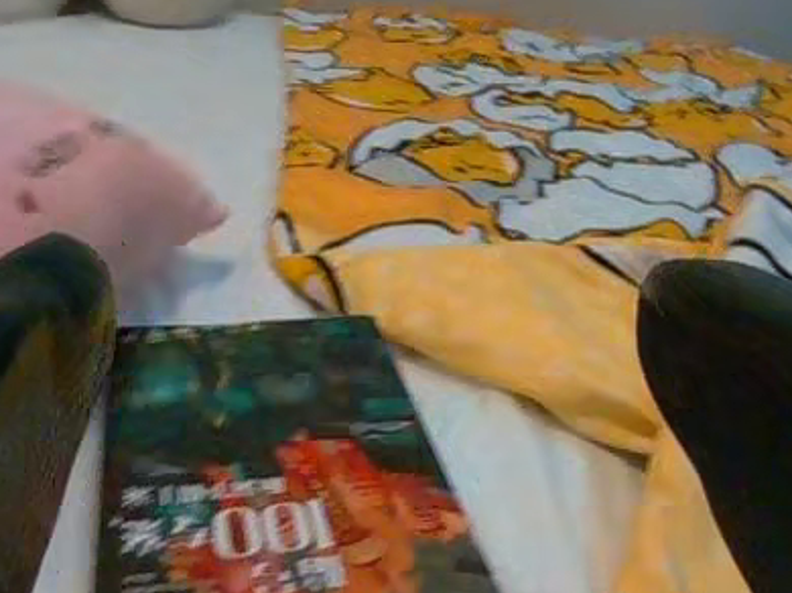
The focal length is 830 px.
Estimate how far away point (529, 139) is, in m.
0.80
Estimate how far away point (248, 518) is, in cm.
31.8
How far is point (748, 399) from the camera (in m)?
0.08
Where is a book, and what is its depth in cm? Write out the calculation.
Position in the image: (287, 541)
Opposite edges: (102, 515), (457, 503)
Size in the image = √((457 − 102)² + (515 − 503)²) = 355 px
True size ≈ 13.9 cm
Distance = focal length × true size / size in the image = 830 × 13.9 / 355 = 32.5 cm
